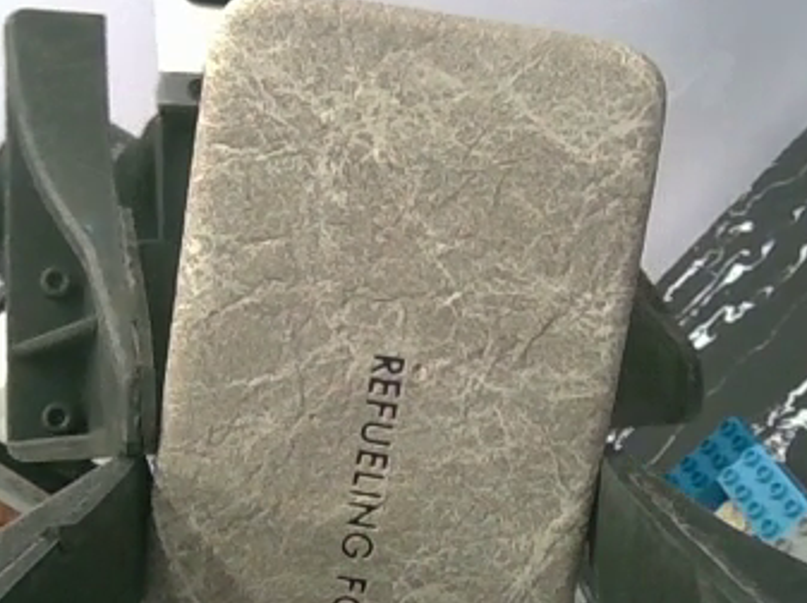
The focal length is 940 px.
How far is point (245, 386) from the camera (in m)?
0.136
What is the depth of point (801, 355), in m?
0.609
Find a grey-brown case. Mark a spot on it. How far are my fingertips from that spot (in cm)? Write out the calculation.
Where the fingertips would meet: at (370, 474), depth ≈ 14.9 cm
Grey-brown case: at (417, 206), depth ≈ 13.3 cm
Ahead = object depth - fingertip depth = 13.3 - 14.9 = -1.6 cm
Right of the fingertips ≈ 0.7 cm
Down from the fingertips ≈ -4.0 cm
Total distance = sqrt(ahead^2 + right^2 + down^2) = sqrt((-1.6)^2 + 0.7^2 + (-4.0)^2) = 4.4 cm
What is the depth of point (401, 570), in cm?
14.1
